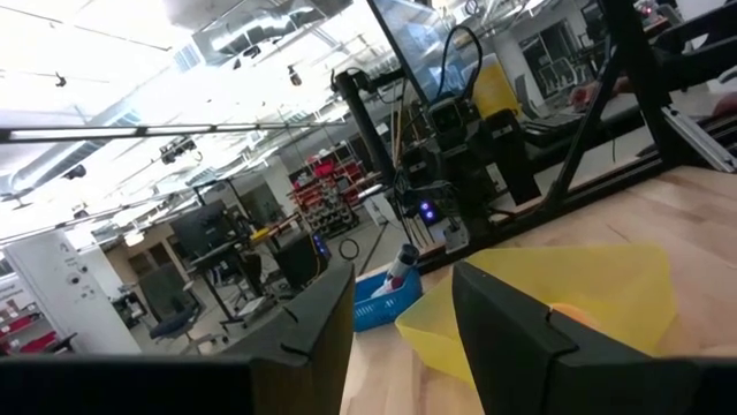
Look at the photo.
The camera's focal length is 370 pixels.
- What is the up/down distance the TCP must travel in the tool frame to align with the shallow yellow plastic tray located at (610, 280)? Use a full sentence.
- The up/down move of the end effector in its own frame that lines it up with the shallow yellow plastic tray located at (610, 280) is 6.4 inches down.
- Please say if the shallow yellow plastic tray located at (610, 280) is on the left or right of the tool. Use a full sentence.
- Relative to my fingers, the shallow yellow plastic tray located at (610, 280) is on my right.
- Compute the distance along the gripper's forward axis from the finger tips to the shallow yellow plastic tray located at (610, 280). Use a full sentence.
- The approach-axis offset between the TCP and the shallow yellow plastic tray located at (610, 280) is 10.8 inches.
